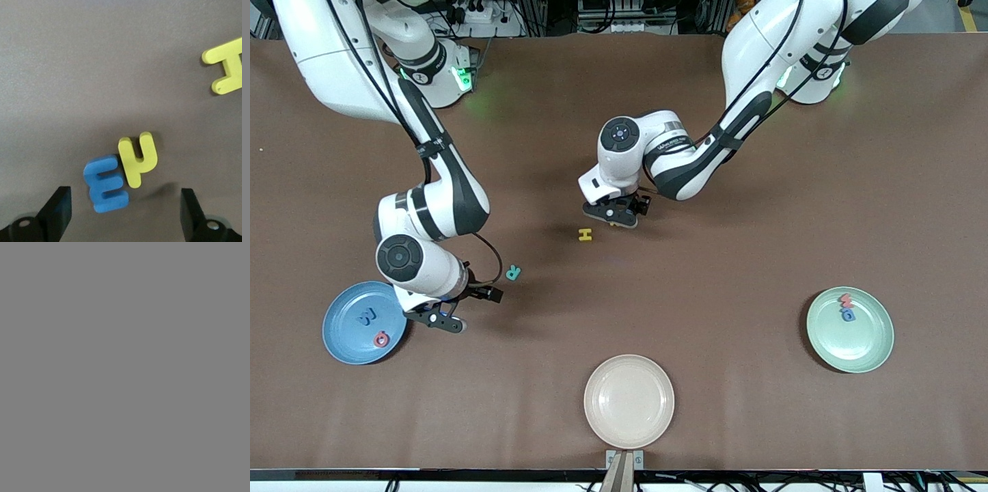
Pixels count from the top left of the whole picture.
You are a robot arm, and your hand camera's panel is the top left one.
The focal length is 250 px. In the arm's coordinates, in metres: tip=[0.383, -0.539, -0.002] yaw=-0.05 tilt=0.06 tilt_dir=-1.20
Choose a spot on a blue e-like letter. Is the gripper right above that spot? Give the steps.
Blue e-like letter: pixel (104, 183)
Spot straight below the gripper: (125, 204)
Error right in the image ≈ -0.014 m
Error up in the image ≈ 0.015 m
Image right, in the arm's axes = (cos(yaw), sin(yaw)) = (cos(-0.05), sin(-0.05)) = (0.999, -0.050)
Image up, in the arm's axes = (-sin(yaw), cos(yaw)) = (0.050, 0.999)
Move = error right × image right + error up × image up = -0.014 × (0.999, -0.050) + 0.015 × (0.050, 0.999) = (-0.013, 0.016) m
Target = tip + move = (0.383, -0.539) + (-0.013, 0.016) = (0.370, -0.523) m
Distance to move = √((-0.013)² + 0.016²) = 0.021 m
Lined up (within 0.02 m)? 0.021 ≥ 0.02, so no
